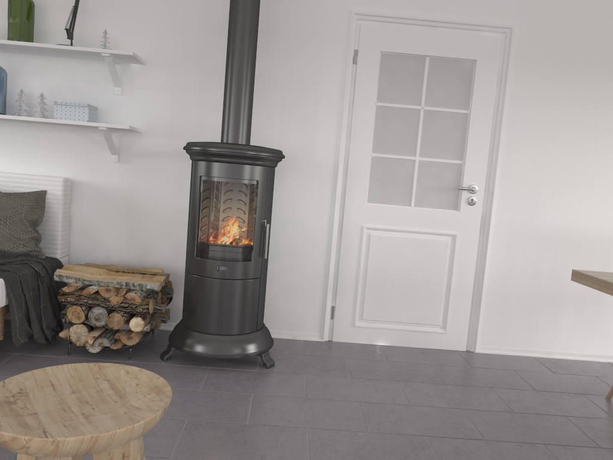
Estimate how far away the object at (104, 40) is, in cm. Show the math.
Opposite edges: (104, 29), (108, 49)
Real span ≈ 11.7 cm
Span in pixels = √((108 − 104)² + (49 − 29)²) = 20 px
Focal length ≈ 530 px
Depth = focal length × real span / span in pixels = 530 × 11.7 / 20 = 310.1 cm
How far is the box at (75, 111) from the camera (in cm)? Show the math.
Opposite edges: (53, 110), (97, 113)
Real span ≈ 25.8 cm
Span in pixels = √((97 − 53)² + (113 − 110)²) = 44 px
Depth = focal length × real span / span in pixels = 530 × 25.8 / 44 = 310.8 cm
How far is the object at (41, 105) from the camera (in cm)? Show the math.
Opposite edges: (41, 92), (44, 118)
Real span ≈ 15.4 cm
Span in pixels = √((44 − 41)² + (118 − 92)²) = 26 px
Depth = focal length × real span / span in pixels = 530 × 15.4 / 26 = 313.9 cm
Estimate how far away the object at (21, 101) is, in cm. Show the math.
Opposite edges: (22, 88), (20, 116)
Real span ≈ 16.5 cm
Span in pixels = √((22 − 20)² + (116 − 88)²) = 28 px
Depth = focal length × real span / span in pixels = 530 × 16.5 / 28 = 312.3 cm
